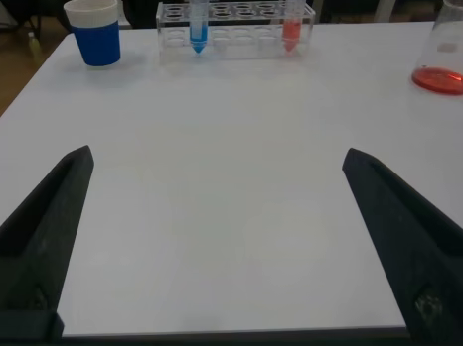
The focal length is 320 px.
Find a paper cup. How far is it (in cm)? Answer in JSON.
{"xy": [91, 11], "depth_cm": 43.7}
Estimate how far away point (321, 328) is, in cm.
21.3
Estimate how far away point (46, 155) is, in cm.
35.5
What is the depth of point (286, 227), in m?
0.28
